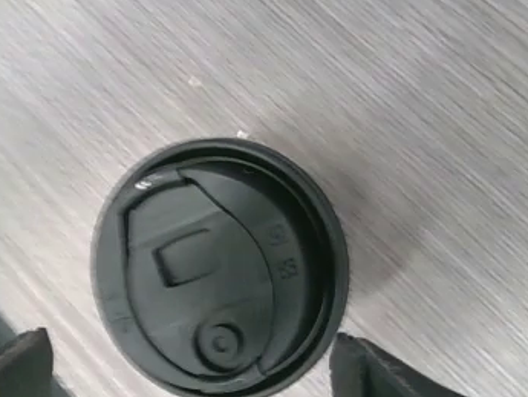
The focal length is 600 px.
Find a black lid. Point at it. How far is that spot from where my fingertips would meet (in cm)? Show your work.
Where the fingertips would meet: at (191, 351), depth ≈ 14.9 cm
Black lid: at (222, 267), depth ≈ 18.3 cm
Forward = object depth − fingertip depth = 18.3 − 14.9 = 3.4 cm
Right of the fingertips ≈ 0.9 cm
Down from the fingertips ≈ -2.1 cm
Distance = √(forward² + right² + down²) = √(3.4² + 0.9² + (-2.1)²) = 4.1 cm
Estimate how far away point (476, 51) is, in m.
0.239
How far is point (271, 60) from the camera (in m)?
0.270
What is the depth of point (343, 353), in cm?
15.9
